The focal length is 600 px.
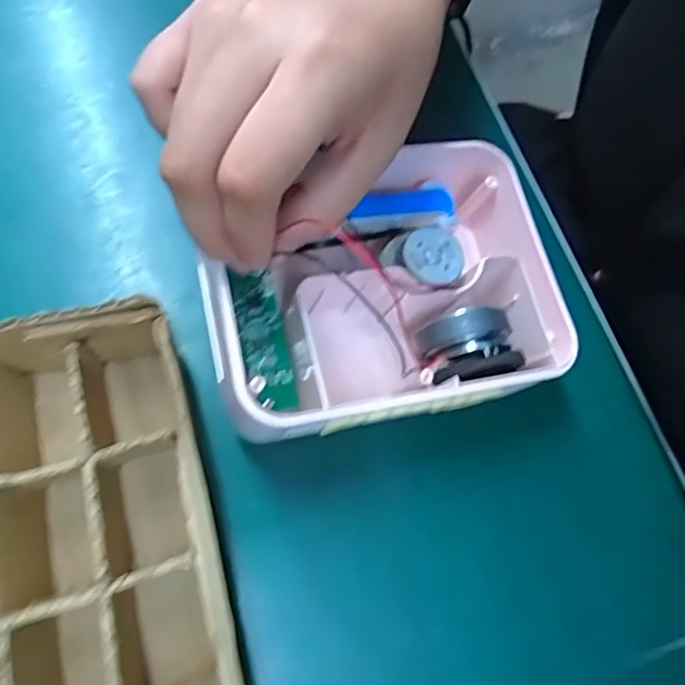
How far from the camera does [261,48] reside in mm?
154

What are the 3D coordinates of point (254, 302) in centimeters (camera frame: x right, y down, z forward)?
(-3.4, -1.6, 22.2)

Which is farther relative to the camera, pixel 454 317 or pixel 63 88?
pixel 63 88

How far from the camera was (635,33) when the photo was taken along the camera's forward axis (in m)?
0.241

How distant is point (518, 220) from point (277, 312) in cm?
10.7

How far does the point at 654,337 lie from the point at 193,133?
0.195m

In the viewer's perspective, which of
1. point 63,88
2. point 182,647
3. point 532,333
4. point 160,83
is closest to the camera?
point 160,83

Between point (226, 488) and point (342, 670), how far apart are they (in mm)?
77

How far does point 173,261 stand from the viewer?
253mm

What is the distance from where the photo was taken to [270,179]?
153mm

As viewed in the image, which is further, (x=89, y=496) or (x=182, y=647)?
(x=182, y=647)

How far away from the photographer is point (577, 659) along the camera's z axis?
24.0cm

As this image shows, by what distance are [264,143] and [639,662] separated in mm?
235

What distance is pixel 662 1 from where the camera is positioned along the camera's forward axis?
0.224 m

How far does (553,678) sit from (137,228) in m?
0.244

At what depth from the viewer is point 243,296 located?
8.71 inches

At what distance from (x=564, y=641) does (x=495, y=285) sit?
0.460 ft

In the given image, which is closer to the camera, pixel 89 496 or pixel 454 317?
pixel 89 496

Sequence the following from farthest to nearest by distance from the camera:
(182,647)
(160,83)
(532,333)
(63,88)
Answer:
(63,88)
(532,333)
(182,647)
(160,83)

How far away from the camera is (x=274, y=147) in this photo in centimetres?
15.1

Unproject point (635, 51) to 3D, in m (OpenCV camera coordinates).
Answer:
(0.113, -0.114, 0.239)

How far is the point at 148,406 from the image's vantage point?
233 mm

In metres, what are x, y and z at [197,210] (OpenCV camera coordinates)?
(-0.043, -0.039, 0.169)
